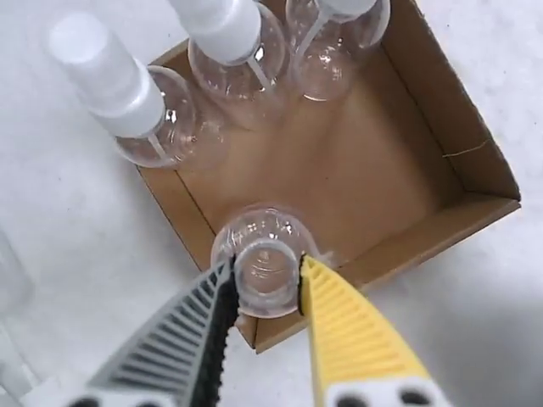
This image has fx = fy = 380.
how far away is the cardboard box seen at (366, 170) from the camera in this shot Around 24.2 centimetres.
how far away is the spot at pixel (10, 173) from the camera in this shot Around 25.1 centimetres.
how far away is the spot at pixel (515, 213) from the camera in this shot Around 24.2 centimetres.
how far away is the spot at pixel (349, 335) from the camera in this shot Around 9.4 centimetres.
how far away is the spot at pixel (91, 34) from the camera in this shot Around 10.1 centimetres.
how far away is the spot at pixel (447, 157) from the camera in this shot Around 24.1 centimetres.
